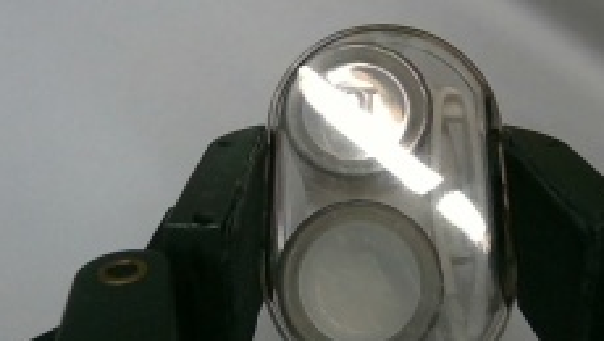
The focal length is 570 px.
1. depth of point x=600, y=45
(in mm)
About 176 mm.
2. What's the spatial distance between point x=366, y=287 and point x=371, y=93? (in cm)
About 2.8 cm.
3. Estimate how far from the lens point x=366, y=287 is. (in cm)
About 7.5 cm.
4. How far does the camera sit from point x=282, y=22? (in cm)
About 18.5 cm.
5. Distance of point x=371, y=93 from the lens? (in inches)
About 3.3 in.
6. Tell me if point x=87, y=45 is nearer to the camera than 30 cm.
Yes.
